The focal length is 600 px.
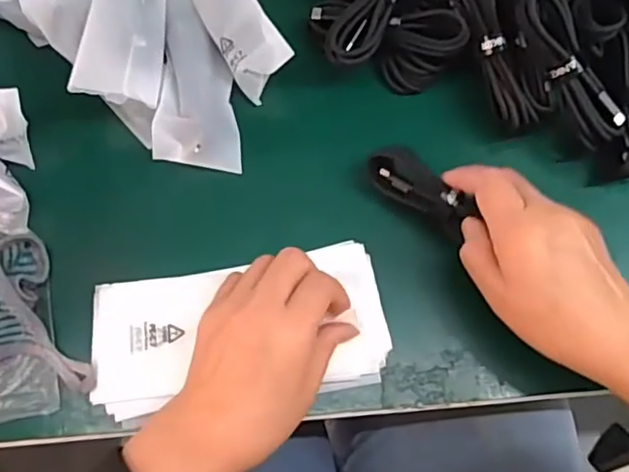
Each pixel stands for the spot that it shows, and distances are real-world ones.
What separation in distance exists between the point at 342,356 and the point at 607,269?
0.508ft

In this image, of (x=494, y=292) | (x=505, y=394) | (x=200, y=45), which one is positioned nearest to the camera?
(x=494, y=292)

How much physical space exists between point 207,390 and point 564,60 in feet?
0.979

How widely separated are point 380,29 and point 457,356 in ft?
0.722

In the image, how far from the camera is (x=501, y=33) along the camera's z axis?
15.85 inches

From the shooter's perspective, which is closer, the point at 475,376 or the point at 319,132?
the point at 475,376

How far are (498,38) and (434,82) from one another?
0.163 feet

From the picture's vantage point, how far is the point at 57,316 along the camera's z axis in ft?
1.243

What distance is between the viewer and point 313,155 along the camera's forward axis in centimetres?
44.9

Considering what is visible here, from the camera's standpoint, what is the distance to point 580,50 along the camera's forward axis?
1.298 ft

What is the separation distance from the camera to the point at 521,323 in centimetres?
34.0

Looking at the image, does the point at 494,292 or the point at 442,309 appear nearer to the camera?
the point at 494,292

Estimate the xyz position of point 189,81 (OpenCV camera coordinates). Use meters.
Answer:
(-0.088, -0.108, 0.412)

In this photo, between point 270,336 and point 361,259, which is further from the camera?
point 361,259

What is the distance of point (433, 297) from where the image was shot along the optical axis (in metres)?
0.405

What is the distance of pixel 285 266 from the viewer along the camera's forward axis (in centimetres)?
34.4

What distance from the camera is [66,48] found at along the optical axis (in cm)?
41.5

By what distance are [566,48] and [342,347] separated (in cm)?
23.9

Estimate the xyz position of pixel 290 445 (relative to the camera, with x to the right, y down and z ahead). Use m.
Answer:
(-0.023, 0.181, 0.519)

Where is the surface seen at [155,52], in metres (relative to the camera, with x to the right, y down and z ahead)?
(-0.112, -0.128, 0.409)

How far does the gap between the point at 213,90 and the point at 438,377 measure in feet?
0.797

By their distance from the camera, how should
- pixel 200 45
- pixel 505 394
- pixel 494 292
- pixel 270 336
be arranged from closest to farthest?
pixel 270 336
pixel 494 292
pixel 505 394
pixel 200 45

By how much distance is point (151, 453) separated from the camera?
0.301 meters
